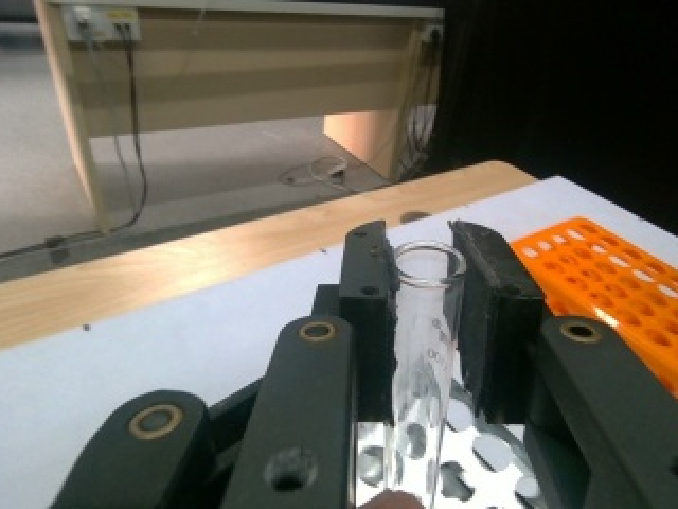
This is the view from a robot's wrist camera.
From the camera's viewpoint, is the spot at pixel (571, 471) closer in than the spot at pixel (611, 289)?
Yes
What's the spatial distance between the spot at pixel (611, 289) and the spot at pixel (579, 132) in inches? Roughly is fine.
About 41 in
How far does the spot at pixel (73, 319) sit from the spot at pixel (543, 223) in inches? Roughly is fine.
About 19 in
